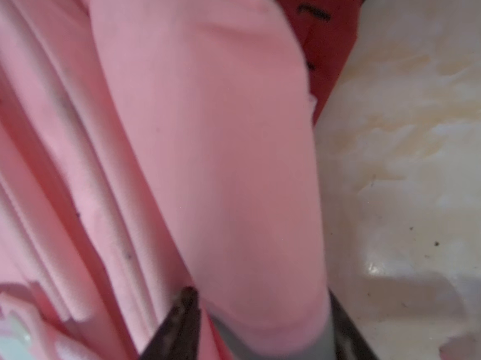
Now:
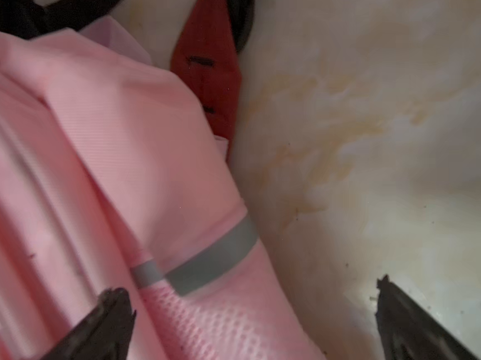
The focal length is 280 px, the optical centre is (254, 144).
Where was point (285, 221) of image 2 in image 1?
[360, 183]
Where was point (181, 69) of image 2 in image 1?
[290, 14]
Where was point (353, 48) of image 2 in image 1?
[478, 34]
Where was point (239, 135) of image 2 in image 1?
[332, 97]
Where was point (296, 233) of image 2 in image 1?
[368, 195]
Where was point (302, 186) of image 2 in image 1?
[385, 155]
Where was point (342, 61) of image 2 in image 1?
[462, 45]
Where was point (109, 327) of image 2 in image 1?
on the gripper
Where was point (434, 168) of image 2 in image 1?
out of view
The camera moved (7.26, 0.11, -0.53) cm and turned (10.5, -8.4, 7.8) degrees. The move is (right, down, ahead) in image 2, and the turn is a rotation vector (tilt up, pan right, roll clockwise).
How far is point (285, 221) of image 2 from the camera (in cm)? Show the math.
In image 1: (360, 183)
Lens distortion: small, but non-square pixels can throw off triangulation
Depth by eye ≈ 15.3 cm
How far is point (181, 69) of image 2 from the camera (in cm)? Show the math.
In image 1: (290, 14)
Lens distortion: small, but non-square pixels can throw off triangulation
Depth by eye ≈ 15.8 cm
